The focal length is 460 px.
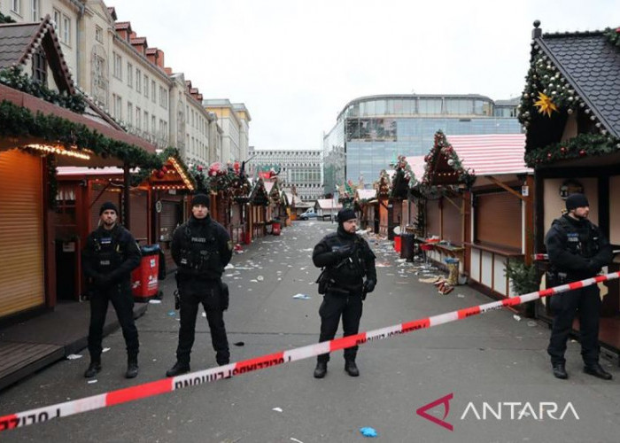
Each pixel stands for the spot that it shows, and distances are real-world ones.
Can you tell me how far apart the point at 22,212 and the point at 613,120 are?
8.62 m

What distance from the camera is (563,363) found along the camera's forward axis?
513 centimetres

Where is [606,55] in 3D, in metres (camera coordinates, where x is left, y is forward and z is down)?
(-4.41, 6.88, -2.47)

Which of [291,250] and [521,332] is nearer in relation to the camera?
[521,332]

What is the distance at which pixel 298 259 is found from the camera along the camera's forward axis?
18719mm

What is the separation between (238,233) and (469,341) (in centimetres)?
1989

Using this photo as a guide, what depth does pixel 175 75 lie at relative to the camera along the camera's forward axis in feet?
160

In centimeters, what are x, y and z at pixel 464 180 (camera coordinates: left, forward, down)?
(-371, 1108, -99)

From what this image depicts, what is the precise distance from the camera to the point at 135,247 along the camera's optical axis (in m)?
5.40

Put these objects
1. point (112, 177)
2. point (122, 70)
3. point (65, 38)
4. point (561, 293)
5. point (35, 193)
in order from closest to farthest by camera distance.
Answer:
1. point (561, 293)
2. point (35, 193)
3. point (112, 177)
4. point (65, 38)
5. point (122, 70)

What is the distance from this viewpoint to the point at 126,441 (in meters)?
3.71

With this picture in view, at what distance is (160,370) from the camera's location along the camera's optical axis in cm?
532

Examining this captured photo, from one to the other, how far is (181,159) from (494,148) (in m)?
7.43

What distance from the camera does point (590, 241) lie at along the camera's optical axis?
5219 mm

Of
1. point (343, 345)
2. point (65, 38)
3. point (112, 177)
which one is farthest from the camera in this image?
point (65, 38)

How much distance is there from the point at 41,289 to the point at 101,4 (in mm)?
31807

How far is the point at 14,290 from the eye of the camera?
7141 millimetres

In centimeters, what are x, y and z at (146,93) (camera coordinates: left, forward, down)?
(1503, 4250, -1177)

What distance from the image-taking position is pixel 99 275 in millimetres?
5082

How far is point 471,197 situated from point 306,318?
6.20 m

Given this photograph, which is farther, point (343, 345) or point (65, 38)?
point (65, 38)

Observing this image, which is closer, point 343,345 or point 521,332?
point 343,345

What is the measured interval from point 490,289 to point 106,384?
26.6ft
